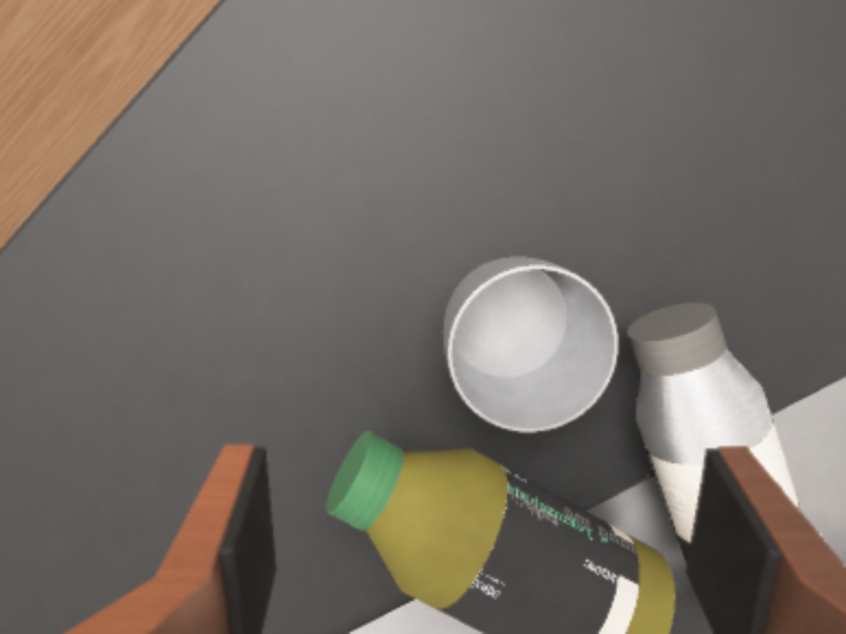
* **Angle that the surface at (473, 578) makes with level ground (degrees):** 3
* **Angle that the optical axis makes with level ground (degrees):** 75
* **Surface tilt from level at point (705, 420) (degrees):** 28
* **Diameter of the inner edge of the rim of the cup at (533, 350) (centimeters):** 5.3
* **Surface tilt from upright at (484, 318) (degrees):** 90
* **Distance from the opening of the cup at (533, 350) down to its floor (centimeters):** 3.9
